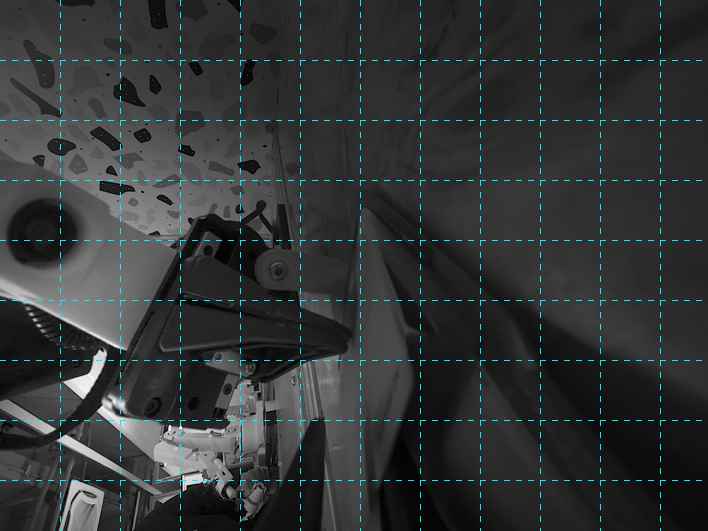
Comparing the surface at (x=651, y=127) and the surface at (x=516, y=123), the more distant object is the surface at (x=516, y=123).
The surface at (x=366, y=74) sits 13.5 centimeters from the camera.
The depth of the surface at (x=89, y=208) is 11.0 centimeters.
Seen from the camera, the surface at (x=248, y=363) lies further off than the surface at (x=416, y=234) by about 6.6 centimeters.
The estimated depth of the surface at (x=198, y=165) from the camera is 60.0 centimeters.
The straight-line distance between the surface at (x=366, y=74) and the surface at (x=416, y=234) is 8.5 centimeters.
